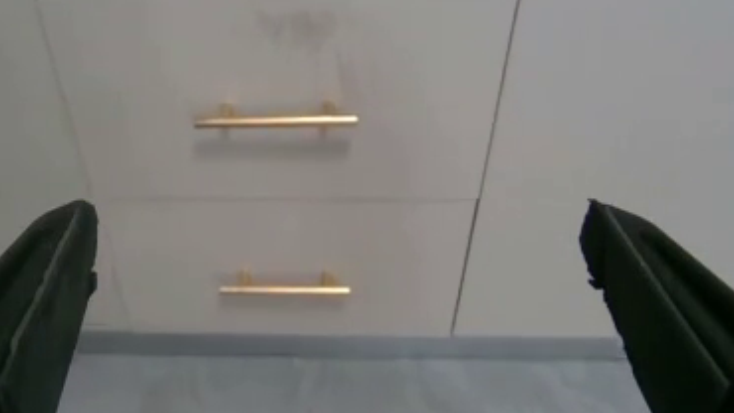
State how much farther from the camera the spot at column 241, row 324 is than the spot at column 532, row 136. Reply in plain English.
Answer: 163 mm farther.
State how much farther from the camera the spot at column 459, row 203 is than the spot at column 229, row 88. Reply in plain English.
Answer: 114 mm farther.
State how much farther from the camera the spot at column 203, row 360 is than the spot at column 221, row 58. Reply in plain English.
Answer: 312 mm farther.
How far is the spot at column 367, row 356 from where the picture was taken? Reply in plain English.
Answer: Approximately 923 mm.
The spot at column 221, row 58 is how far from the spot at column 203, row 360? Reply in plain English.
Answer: I'd say 485 mm.
